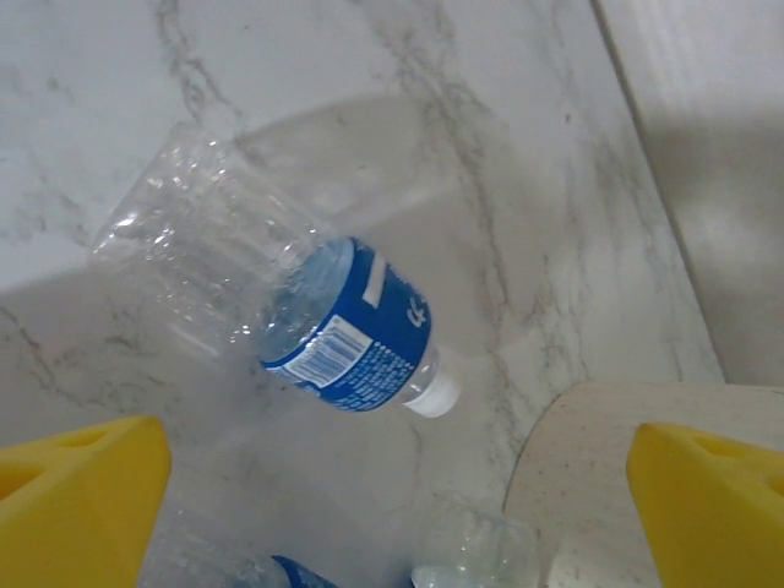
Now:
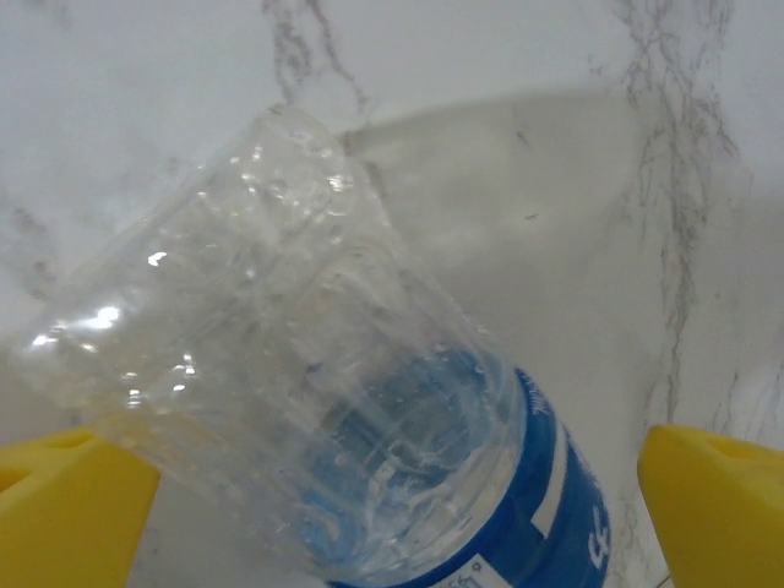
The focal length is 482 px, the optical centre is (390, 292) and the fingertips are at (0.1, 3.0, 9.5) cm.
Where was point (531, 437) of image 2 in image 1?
[356, 260]
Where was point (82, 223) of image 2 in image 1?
[98, 201]
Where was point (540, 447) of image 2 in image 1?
[363, 264]
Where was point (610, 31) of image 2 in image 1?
[378, 53]
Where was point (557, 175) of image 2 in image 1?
[371, 141]
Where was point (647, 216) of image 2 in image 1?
[440, 157]
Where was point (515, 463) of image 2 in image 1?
[347, 271]
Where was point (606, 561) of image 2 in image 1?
[427, 326]
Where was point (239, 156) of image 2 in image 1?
[165, 152]
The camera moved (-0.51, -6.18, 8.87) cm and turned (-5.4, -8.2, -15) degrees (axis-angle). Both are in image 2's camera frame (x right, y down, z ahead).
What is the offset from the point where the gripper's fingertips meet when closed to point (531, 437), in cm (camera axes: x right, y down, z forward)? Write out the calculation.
Same point in image 1: (356, 260)
Lens distortion: small
With the camera's turn undone = (356, 260) rotated by (5.4, 8.2, 15) degrees = (440, 216)
Parallax in y = 216 - 437 = -221 px
Pixels from centre = 216 - 292 = -76 px
Depth = (focal length · move down - pixels from centre · move ahead) / parallax = (482 · (-6.18) - (-76) · 8.87) / (-221) = (-2978.76 - (-674.12)) / (-221) = -2304.64 / (-221) = 10.4 cm
Right of the camera = (x - centre x) · depth / focal length = (531 - 390) · 10.4 / 482 = 3.0 cm
Down from the camera = (y - centre y) · depth / focal length = (437 - 292) · 10.4 / 482 = 3.1 cm
Offset = (right, down, depth) - fingertips = (3.0, 3.1, 10.4) - (0.1, 3.0, 9.5) = (2.9, 0.1, 0.9) cm
Is that point where the fingertips would close? maybe
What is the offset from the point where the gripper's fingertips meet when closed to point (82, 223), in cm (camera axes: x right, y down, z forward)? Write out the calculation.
Same point in image 1: (98, 201)
Lens distortion: small
With the camera's turn undone = (98, 201) rotated by (5.4, 8.2, 15) degrees = (215, 100)
Parallax in x = 215 - 82 = 133 px
Pixels from centre = 215 - 390 = -175 px
Depth = (focal length · move right - pixels from centre · move ahead) / parallax = (482 · (-0.51) - (-175) · 8.87) / 133 = (-245.82 - (-1552.25)) / 133 = 1306.43 / 133 = 9.8 cm
Right of the camera = (x - centre x) · depth / focal length = (82 - 390) · 9.8 / 482 = -6.3 cm
Down from the camera = (y - centre y) · depth / focal length = (223 - 292) · 9.8 / 482 = -1.4 cm
Offset = (right, down, depth) - fingertips = (-6.3, -1.4, 9.8) - (0.1, 3.0, 9.5) = (-6.4, -4.4, 0.3) cm
Is that point where the fingertips would close? no
